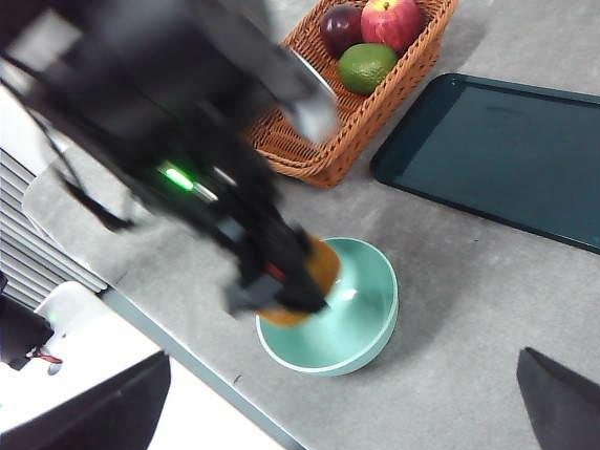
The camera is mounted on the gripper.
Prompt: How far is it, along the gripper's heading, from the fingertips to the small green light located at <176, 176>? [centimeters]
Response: About 13.1 centimeters along the axis.

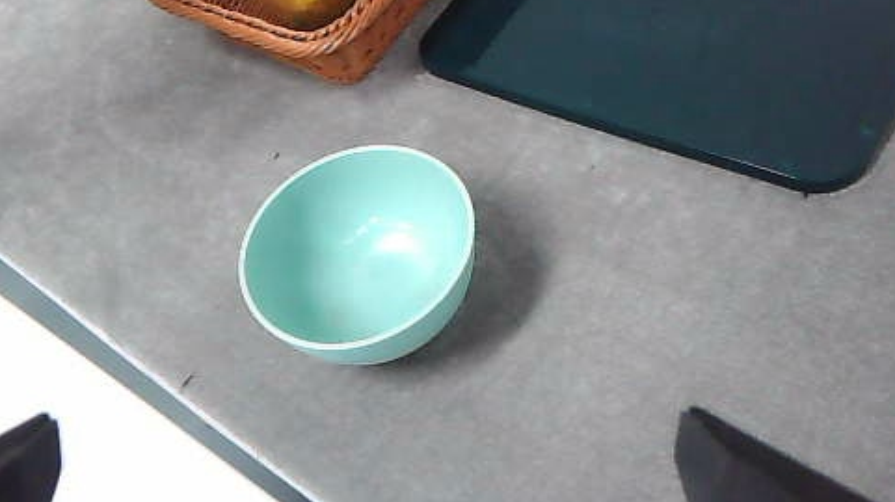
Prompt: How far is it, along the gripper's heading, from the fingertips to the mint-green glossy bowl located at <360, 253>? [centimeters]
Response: About 32.6 centimeters along the axis.

